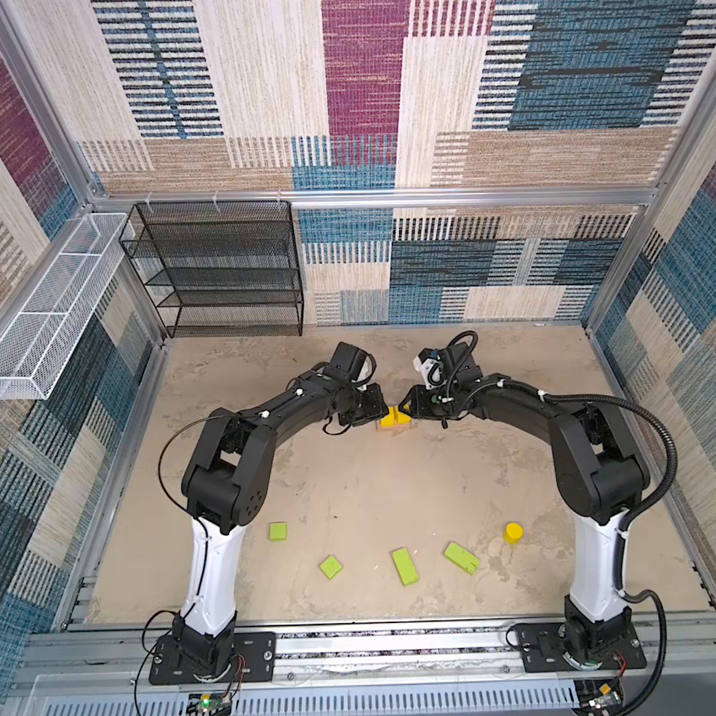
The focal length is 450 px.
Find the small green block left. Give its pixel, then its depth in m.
(278, 531), 0.873 m
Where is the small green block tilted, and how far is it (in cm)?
(330, 567), 83.4 cm
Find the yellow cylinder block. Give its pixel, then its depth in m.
(514, 531), 0.861 m
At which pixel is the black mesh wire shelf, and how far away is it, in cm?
(208, 268), 112.2 cm
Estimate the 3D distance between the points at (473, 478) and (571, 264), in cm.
60.3
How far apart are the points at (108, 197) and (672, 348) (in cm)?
122.1
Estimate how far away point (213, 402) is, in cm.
108.9
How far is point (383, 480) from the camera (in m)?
0.95
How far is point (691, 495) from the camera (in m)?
0.91
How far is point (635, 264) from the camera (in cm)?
107.7
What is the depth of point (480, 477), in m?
0.96
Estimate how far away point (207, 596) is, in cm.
61.1
